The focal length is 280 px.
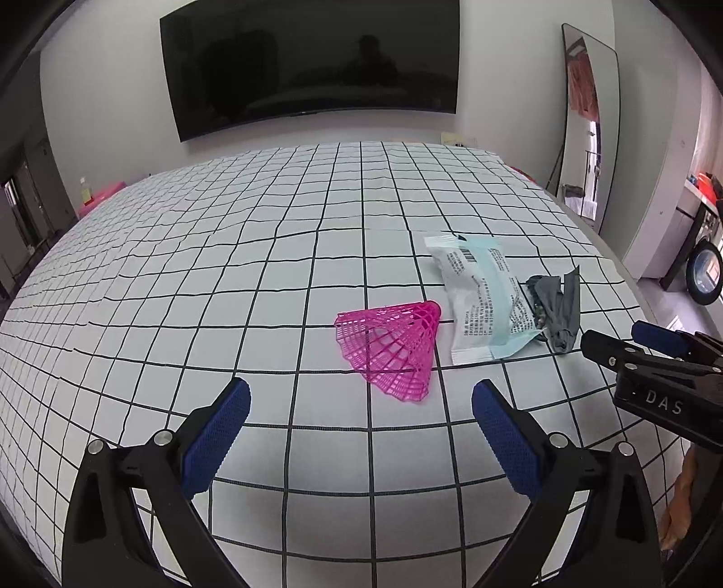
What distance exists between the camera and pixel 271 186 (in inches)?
15.07

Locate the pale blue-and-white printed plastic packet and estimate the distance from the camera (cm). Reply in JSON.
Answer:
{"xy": [481, 300], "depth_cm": 17.3}

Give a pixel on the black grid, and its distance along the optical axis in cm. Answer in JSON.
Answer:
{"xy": [225, 289], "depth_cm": 22.9}

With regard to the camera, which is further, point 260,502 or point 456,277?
point 456,277

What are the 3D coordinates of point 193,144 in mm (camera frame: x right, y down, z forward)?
(-927, -865, 1131)

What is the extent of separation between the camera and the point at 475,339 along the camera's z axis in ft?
0.555

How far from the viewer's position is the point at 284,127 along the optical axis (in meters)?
1.121

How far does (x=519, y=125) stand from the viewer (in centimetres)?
102.9

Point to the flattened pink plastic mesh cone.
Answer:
(393, 346)

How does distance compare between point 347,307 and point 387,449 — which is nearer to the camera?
point 387,449

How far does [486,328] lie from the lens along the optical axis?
167 millimetres

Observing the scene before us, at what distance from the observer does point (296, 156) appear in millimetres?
483

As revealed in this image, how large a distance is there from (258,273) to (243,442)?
15.1 centimetres

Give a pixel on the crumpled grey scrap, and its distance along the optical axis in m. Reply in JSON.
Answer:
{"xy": [561, 308], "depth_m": 0.171}

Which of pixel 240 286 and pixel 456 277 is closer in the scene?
pixel 456 277

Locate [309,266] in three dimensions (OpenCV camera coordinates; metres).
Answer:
(-0.047, -0.032, 0.246)

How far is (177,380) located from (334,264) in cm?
16.5

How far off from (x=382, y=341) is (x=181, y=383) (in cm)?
15.1

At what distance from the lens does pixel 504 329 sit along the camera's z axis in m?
0.166

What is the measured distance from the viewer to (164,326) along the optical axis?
202mm

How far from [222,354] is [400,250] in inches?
7.10
